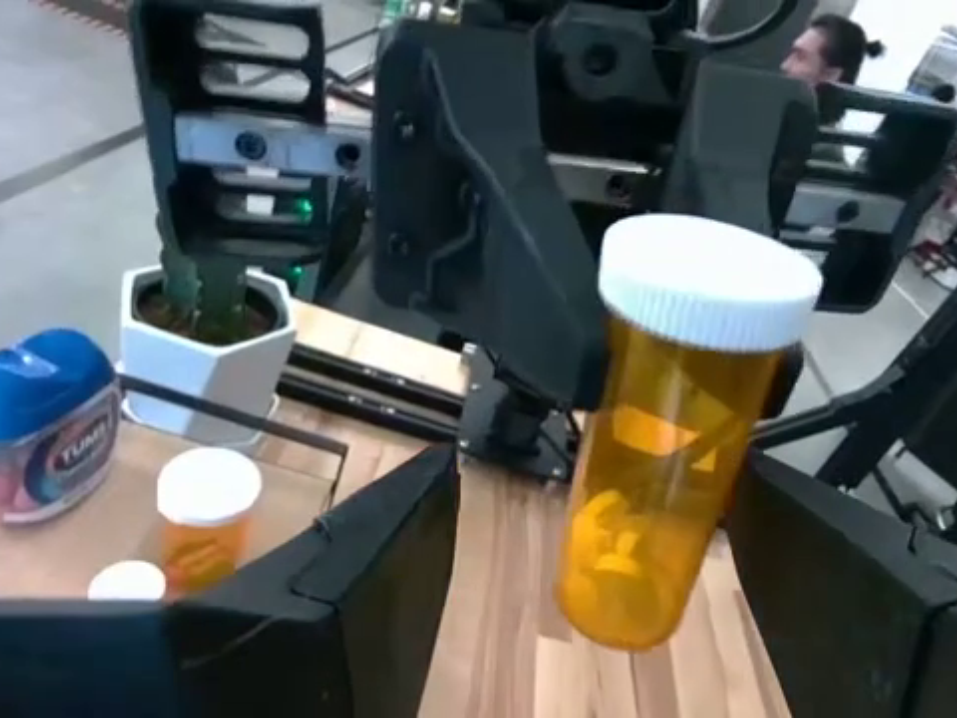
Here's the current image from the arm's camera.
- the small orange bottle near <204, 513> forward offset from the gripper tips along the tool axis: 6.3 inches.
- jaw tips to the blue jar near <40, 431> forward along the gripper's axis: 6.9 inches.
- the blue jar near <40, 431> left/right of gripper: Left.
